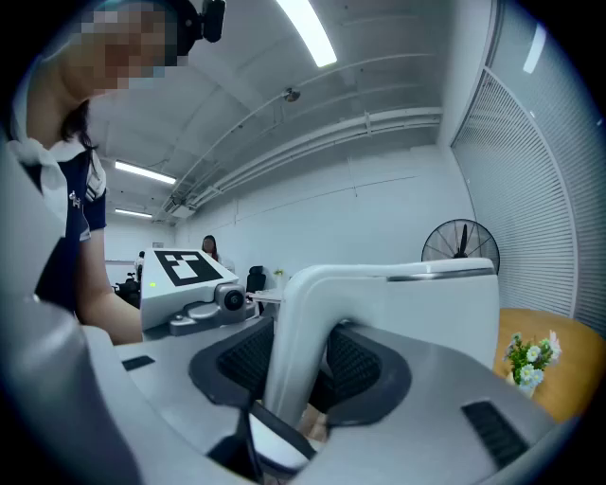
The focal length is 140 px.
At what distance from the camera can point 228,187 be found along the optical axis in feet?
8.247

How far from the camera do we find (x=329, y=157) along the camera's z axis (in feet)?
6.739

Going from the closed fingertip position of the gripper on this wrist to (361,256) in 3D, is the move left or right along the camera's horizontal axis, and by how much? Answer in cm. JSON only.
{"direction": "right", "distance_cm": 73.4}

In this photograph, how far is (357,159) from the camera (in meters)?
1.849

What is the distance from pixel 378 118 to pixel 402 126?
0.377 m

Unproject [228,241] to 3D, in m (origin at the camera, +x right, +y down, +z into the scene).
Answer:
(-1.619, -0.066, 2.901)

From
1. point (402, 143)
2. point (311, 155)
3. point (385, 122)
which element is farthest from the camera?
point (311, 155)

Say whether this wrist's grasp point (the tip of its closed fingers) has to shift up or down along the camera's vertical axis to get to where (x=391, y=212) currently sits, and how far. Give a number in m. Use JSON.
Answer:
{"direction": "up", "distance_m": 0.445}

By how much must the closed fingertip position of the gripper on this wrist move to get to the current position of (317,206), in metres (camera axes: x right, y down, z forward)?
(0.217, -0.599, 1.949)

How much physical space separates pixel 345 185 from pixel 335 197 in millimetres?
225

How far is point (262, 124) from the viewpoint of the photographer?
2.017 metres

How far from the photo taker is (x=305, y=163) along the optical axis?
2.238m

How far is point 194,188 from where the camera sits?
2942 mm

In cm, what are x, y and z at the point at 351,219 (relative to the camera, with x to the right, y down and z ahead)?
(63.9, -32.8, 182.0)

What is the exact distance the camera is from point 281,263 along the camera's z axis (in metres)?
2.229

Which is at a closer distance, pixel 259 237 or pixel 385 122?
pixel 385 122

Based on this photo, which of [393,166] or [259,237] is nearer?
[393,166]

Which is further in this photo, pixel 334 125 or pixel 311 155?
pixel 311 155

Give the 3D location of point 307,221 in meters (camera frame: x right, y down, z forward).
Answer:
(0.058, -0.341, 2.110)

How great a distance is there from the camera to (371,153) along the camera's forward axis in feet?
5.767

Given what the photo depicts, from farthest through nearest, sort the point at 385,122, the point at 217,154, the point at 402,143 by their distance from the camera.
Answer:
the point at 217,154
the point at 402,143
the point at 385,122

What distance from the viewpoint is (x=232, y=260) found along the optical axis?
9.115 ft

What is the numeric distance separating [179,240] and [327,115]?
5.987m

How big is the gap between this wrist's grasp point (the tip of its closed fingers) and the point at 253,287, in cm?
242.7

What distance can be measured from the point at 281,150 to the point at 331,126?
752mm

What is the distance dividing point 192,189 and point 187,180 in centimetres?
28.8

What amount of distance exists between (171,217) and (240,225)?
3998mm
